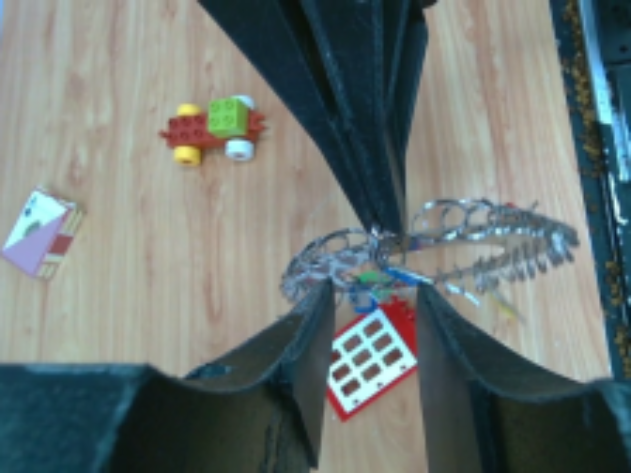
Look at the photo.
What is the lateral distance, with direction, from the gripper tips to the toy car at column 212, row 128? left by 0.163 m
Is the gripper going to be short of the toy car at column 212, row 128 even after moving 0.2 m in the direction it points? yes
